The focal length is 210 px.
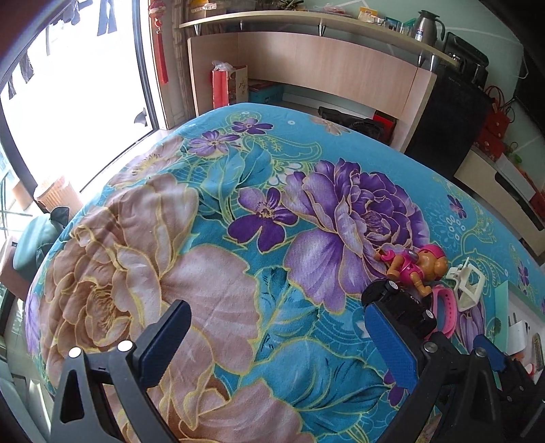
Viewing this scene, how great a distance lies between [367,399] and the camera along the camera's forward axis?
0.387 ft

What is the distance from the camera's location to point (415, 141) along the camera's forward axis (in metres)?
0.902

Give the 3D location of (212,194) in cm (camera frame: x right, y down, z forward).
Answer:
(-6.5, -4.7, 20.4)

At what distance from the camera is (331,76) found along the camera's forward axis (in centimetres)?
97.4

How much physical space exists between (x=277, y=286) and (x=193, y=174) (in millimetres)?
163

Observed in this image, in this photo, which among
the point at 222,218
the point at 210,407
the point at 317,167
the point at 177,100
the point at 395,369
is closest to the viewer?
the point at 395,369

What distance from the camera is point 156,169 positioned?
8.92 inches

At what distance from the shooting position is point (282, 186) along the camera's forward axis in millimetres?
228

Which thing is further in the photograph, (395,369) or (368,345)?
(368,345)

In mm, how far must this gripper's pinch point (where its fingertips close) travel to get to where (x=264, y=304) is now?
34

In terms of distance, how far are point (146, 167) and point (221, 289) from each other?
202 mm

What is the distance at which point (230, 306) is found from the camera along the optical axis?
6.14 inches

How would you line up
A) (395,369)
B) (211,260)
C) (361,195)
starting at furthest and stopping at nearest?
(361,195) > (211,260) > (395,369)

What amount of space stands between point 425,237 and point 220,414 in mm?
280

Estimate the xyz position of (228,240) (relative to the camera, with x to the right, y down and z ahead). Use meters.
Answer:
(-0.044, 0.000, 0.189)

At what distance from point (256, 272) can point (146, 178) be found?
7.24 inches

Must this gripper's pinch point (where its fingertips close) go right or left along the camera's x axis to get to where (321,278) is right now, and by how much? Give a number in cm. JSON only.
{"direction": "right", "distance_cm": 3.9}

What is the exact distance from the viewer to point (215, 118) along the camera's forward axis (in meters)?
0.326

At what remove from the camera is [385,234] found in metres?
0.210

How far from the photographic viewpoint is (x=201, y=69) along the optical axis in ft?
2.880

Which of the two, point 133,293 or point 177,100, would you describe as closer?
point 133,293

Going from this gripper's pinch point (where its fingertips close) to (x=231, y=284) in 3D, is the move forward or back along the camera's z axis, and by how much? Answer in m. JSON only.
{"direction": "forward", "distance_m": 0.036}

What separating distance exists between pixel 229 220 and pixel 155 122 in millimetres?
1478

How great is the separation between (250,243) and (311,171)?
0.127m

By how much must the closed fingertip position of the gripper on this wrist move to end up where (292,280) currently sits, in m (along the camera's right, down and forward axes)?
(0.013, -0.001, 0.044)

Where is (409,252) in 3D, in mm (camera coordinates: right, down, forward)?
(125, 12, 167)

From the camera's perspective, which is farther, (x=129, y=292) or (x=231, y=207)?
(x=231, y=207)
